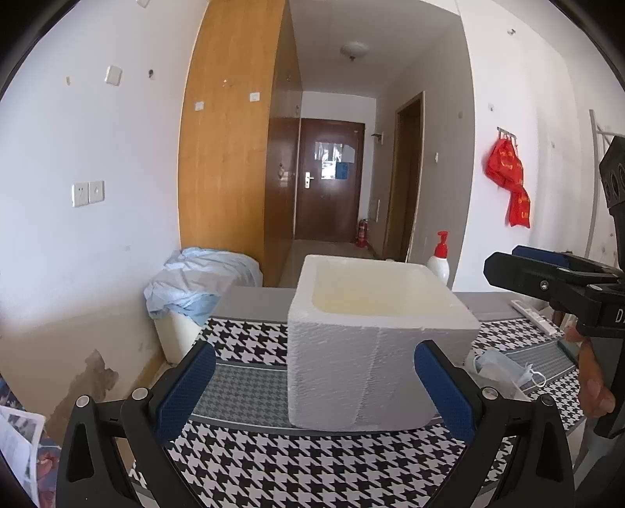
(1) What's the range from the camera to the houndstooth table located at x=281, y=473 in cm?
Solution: 18.7 cm.
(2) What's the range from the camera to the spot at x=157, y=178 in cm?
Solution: 106.1 cm.
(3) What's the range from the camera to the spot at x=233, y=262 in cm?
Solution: 133.9 cm.
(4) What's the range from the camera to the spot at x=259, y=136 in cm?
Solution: 121.5 cm.
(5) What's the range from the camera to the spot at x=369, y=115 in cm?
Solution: 326.0 cm.
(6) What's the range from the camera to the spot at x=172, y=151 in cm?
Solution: 114.2 cm.
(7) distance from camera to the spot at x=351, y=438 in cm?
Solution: 23.5 cm.
